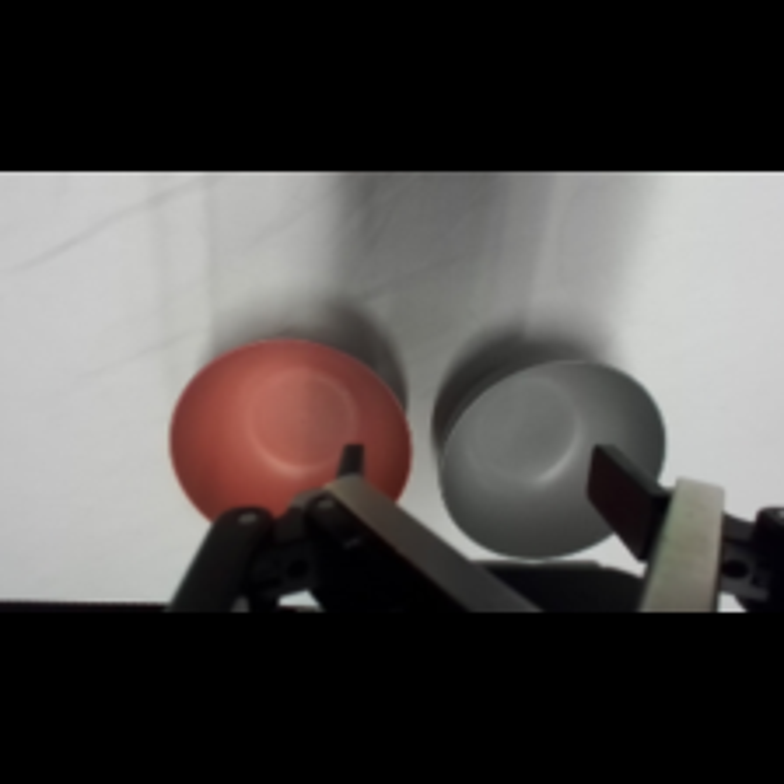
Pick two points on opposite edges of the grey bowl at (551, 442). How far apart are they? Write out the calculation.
Physical size ≈ 17.7 cm
Edge pixels: (442, 460), (663, 460)
Apparent size = 663 - 442 = 221 px
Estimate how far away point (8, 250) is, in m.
0.30
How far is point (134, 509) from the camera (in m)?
0.38
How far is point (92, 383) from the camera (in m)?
0.34
